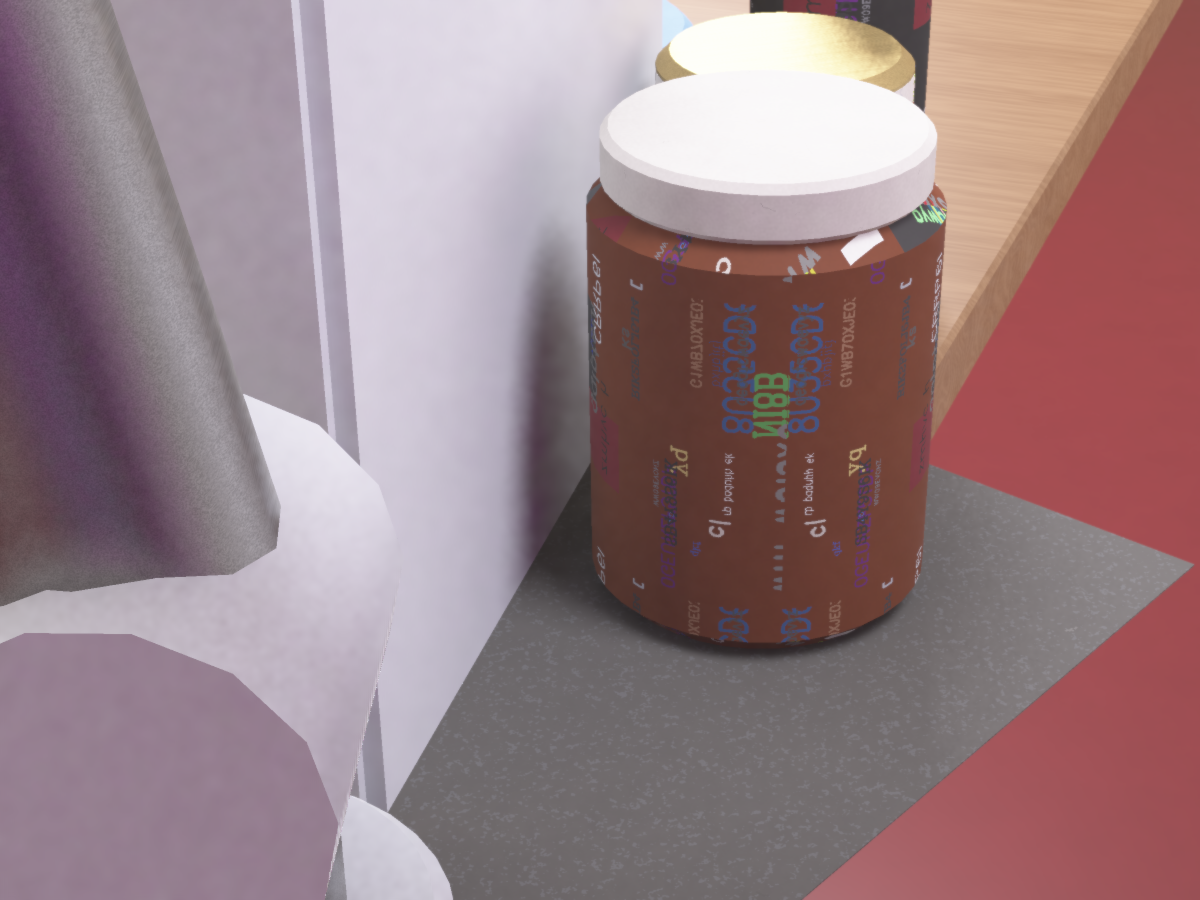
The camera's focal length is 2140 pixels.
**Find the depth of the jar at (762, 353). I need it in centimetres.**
49.4cm.

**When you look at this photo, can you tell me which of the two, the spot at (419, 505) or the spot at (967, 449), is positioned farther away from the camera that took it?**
The spot at (967, 449).

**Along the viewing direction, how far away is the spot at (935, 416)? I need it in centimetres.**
69.2cm.

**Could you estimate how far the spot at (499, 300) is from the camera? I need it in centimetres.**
52.1cm.

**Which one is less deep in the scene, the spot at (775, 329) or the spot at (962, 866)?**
The spot at (775, 329).

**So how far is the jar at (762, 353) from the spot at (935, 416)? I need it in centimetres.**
21.1cm.

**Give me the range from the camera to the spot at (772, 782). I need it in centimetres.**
49.4cm.

